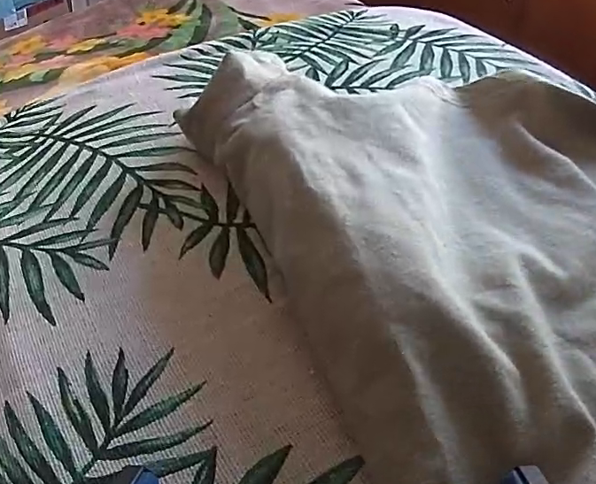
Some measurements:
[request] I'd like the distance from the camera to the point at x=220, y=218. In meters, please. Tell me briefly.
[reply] Maybe 0.185 metres.
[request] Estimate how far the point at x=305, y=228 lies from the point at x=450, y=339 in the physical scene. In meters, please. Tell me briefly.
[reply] Best guess: 0.051 metres.
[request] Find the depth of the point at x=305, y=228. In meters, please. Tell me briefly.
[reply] Depth: 0.148 metres.
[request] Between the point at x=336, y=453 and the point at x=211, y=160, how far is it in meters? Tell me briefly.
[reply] About 0.125 metres, straight-line.
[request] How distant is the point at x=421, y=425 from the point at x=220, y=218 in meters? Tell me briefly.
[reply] About 0.103 metres, straight-line.
